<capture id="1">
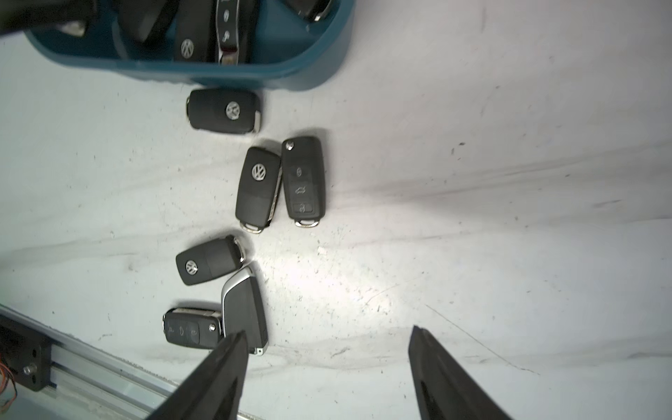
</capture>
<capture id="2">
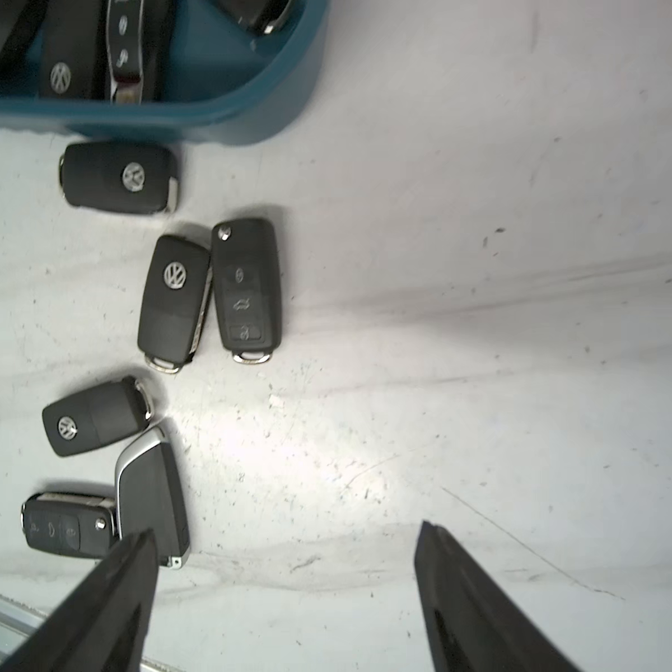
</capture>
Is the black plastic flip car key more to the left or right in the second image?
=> left
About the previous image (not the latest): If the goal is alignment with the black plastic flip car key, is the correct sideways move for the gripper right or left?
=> left
